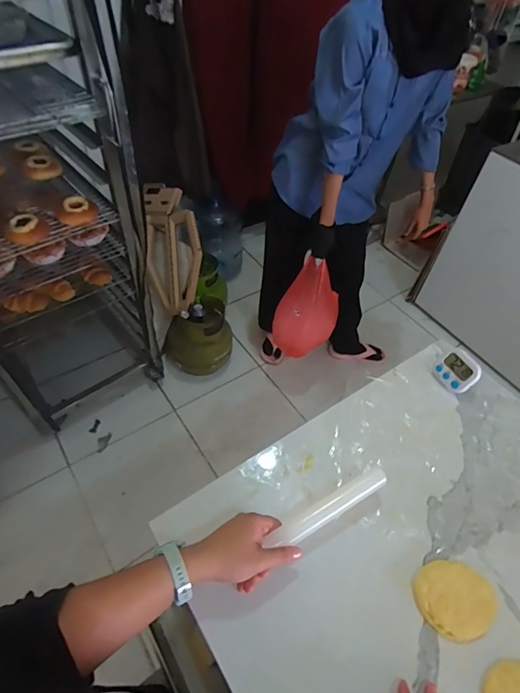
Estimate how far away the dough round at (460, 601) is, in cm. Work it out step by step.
Endpoints: (414, 599), (497, 599)
Real size ≈ 9.9 cm
Size in the image = 497 - 414 = 83 px
Focal length ≈ 400 px
Depth = focal length · real size / size in the image = 400 · 9.9 / 83 = 47.7 cm
